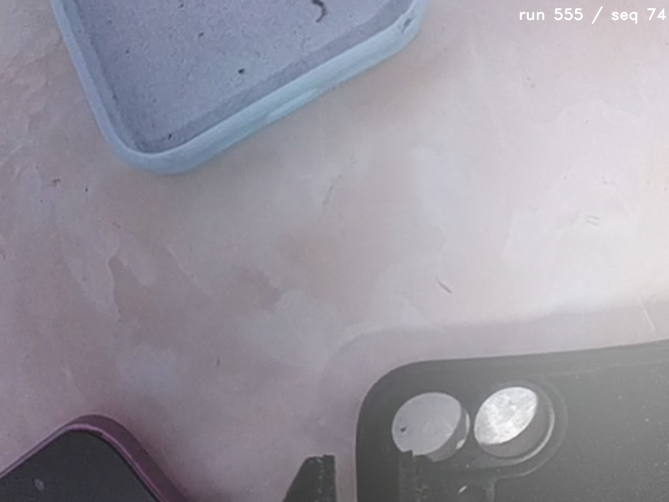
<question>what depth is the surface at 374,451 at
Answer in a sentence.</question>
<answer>It's roughly 0.106 m from the lens.</answer>
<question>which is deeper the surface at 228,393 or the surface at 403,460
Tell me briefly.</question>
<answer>the surface at 228,393</answer>
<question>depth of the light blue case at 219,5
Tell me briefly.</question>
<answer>Depth: 0.106 m.</answer>
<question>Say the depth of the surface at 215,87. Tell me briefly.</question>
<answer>Around 0.107 m.</answer>
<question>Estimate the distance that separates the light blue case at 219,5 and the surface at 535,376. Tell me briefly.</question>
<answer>Just about 0.107 m.</answer>
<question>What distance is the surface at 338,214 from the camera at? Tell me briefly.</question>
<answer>Around 0.109 m.</answer>
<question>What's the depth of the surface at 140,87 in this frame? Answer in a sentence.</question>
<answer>The camera is 0.108 m from the surface at 140,87.</answer>
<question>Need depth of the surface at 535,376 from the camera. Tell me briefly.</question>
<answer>Approximately 0.103 m.</answer>
